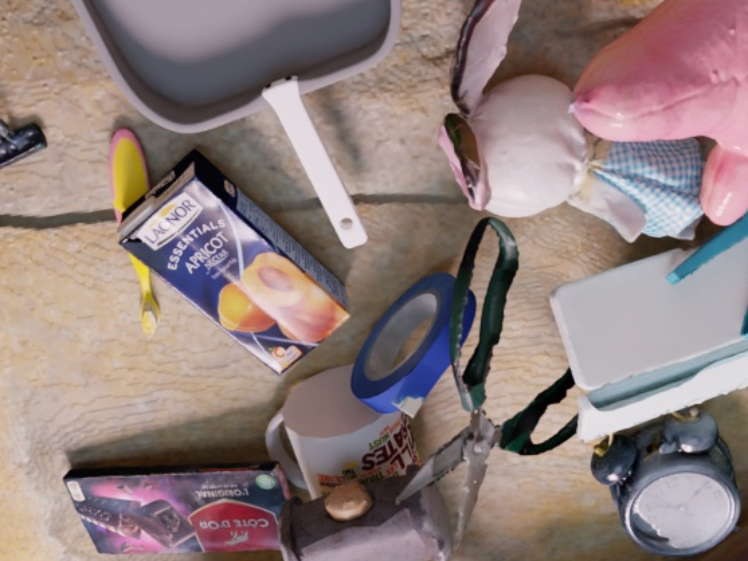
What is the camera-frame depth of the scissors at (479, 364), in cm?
72.5
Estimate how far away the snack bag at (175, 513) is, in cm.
82.9
